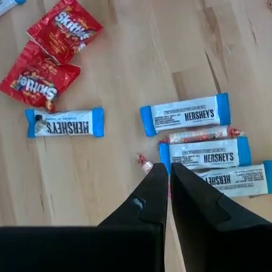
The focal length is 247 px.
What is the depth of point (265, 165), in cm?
25.1
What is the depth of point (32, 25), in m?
0.303
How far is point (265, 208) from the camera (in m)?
0.254
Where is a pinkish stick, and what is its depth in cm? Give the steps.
Pixel: (197, 136)
Edges: (163, 139), (239, 130)
Size in pixels = sqrt((239 - 163)**2 + (139 - 130)**2) = 77 px
Physical size ~ 8.2 cm
Depth = focal length * physical size / size in pixels = 247 * 8.2 / 77 = 26.3 cm
